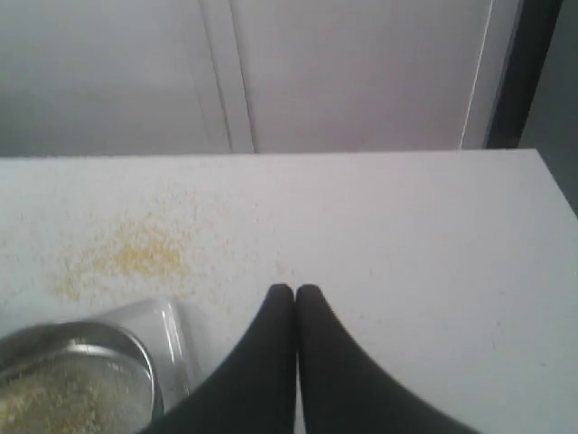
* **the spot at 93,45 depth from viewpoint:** 37.4 inches
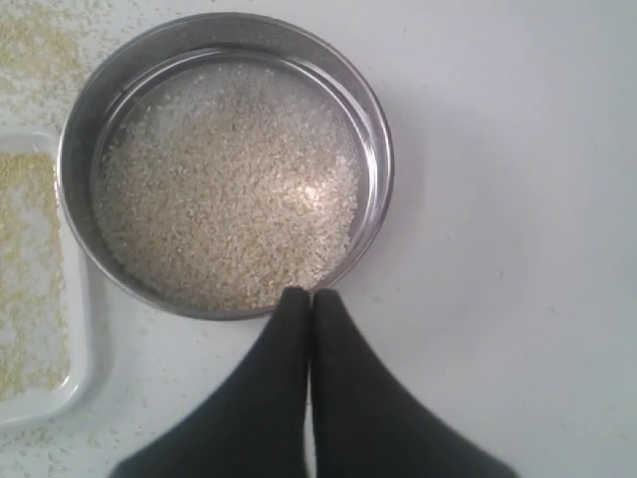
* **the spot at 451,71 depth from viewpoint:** 15.8 inches
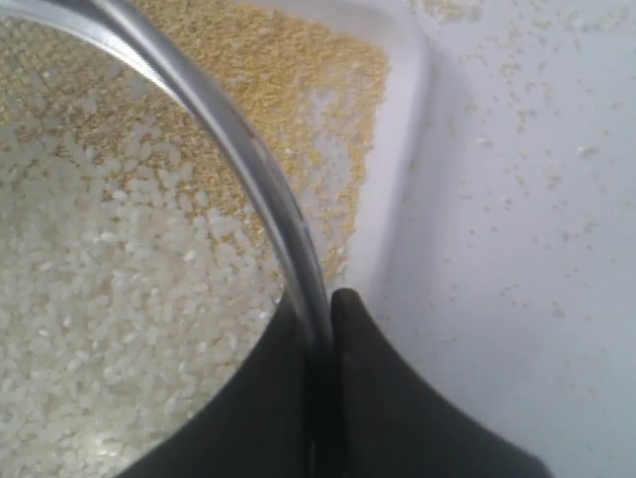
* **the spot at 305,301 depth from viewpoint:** 3.8 inches
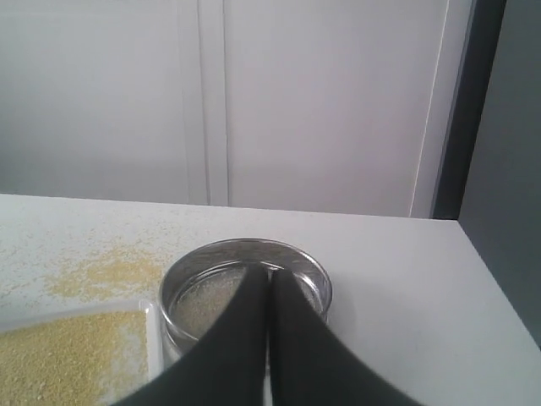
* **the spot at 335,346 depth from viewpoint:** 3.1 inches
